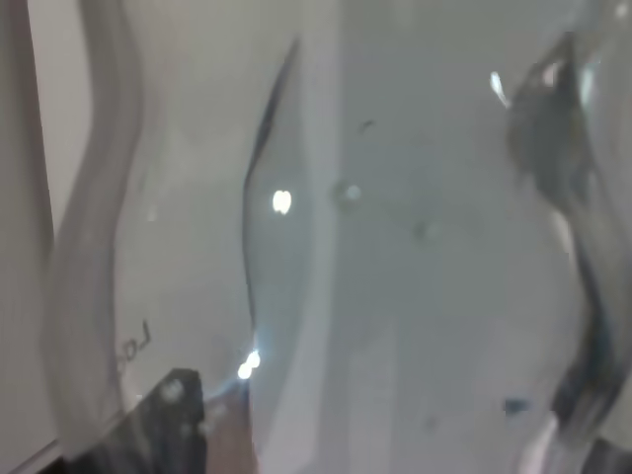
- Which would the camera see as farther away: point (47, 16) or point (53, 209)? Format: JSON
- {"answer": "point (53, 209)"}
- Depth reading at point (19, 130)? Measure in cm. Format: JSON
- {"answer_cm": 30.3}
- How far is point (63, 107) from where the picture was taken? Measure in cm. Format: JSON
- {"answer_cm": 27.3}
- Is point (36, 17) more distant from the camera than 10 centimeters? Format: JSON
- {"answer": true}
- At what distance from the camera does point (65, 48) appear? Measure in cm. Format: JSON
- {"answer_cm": 25.6}
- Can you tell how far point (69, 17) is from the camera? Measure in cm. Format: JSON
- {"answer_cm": 24.7}
